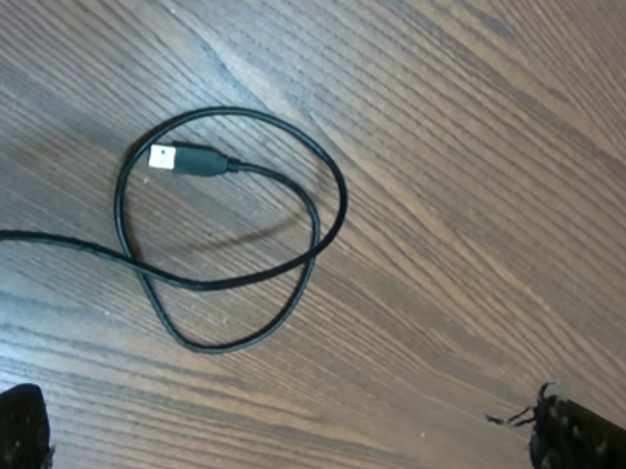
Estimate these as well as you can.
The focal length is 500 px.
how far apart pixel <34, 277> and pixel <505, 42>
Use millimeters.
Answer:
316
What's the distance from my viewpoint to pixel <503, 89> in millimeters?
Answer:
334
Determine the additional camera distance of pixel <313, 394> over pixel <19, 82>. Use millimeters.
Answer:
109
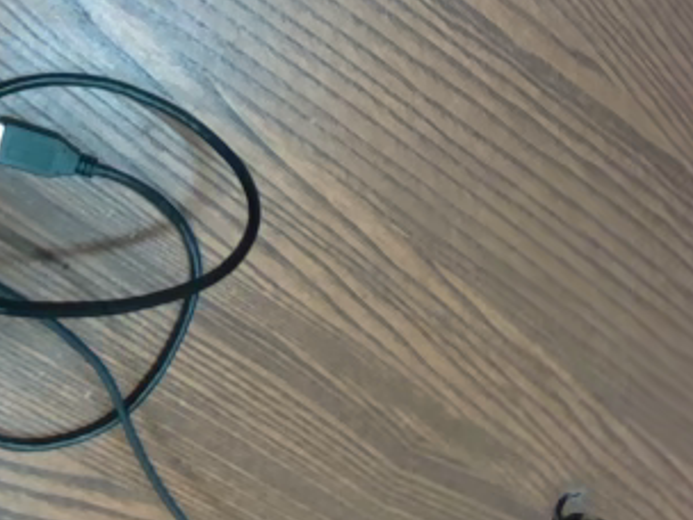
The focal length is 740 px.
how far apart pixel <450, 413> and pixel <233, 151>
Use millimeters.
Answer:
183
What's the distance from my viewpoint to pixel <3, 370> in millimeters?
Answer:
272
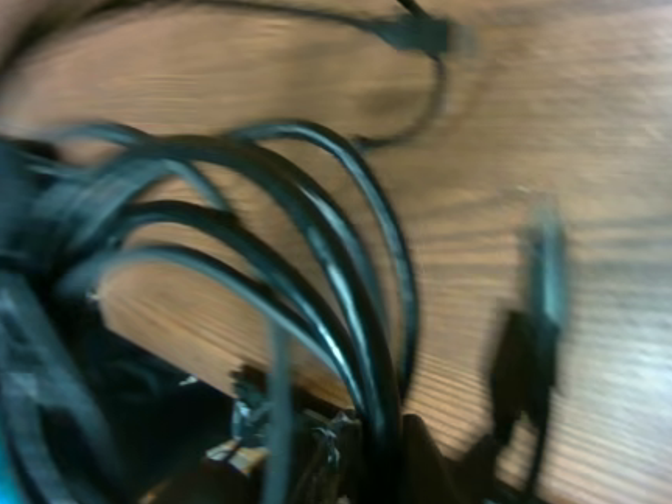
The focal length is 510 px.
how far apart pixel <591, 112> and pixel <467, 218>
Use millimeters.
Answer:
91
What's the distance from my viewpoint to pixel <483, 333> in millimeters?
Answer:
305
